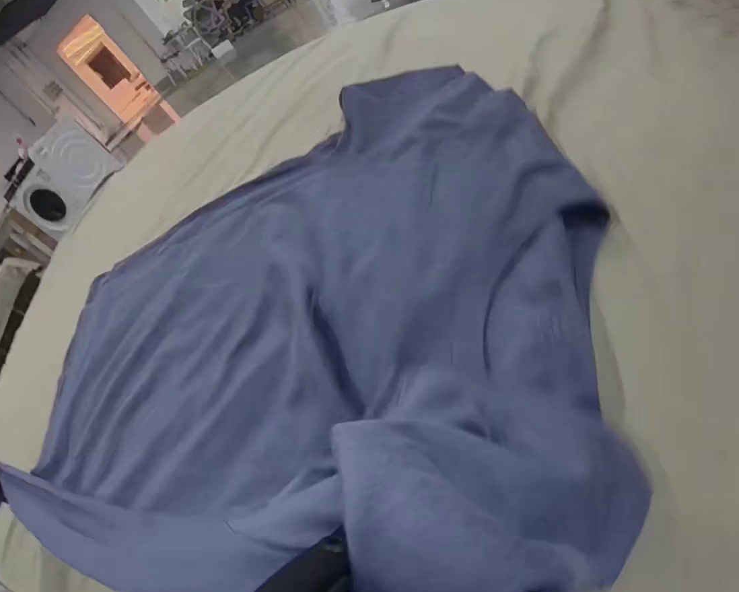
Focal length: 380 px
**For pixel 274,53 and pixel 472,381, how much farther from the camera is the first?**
The range offset of pixel 274,53 beyond pixel 472,381 is 3094 millimetres.

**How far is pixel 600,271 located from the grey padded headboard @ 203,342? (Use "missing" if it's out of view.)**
missing

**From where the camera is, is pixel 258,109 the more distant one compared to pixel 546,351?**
Yes.

